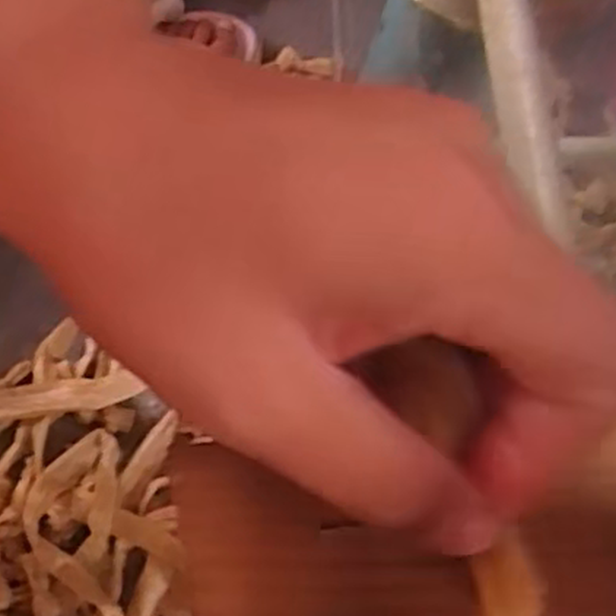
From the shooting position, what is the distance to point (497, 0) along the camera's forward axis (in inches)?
16.12

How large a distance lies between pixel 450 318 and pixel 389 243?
0.02 meters

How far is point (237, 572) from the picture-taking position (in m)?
0.18

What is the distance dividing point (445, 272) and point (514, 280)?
11 mm

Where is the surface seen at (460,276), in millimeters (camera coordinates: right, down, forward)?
(24, -5, 139)

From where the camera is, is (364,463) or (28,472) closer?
(364,463)

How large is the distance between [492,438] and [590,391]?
0.03 metres

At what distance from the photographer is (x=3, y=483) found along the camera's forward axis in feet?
2.04

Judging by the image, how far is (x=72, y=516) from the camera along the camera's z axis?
0.61m

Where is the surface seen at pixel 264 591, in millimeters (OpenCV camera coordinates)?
(-9, 58, 182)

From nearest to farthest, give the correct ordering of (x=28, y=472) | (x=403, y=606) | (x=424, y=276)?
(x=424, y=276), (x=403, y=606), (x=28, y=472)

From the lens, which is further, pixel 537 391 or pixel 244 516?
pixel 244 516

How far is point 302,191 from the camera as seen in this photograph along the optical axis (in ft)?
0.45

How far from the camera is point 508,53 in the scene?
44.8cm

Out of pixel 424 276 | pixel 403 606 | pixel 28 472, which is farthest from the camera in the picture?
pixel 28 472

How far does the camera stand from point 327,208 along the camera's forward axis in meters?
0.14

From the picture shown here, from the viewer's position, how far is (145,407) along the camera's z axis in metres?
0.67

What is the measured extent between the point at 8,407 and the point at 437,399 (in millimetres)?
514

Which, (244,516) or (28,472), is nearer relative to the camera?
(244,516)

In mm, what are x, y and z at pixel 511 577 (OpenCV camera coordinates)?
(40, 54, 181)

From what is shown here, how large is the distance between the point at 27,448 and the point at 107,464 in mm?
63

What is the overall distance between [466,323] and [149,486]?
0.52 m

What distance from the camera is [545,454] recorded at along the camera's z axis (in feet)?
0.54
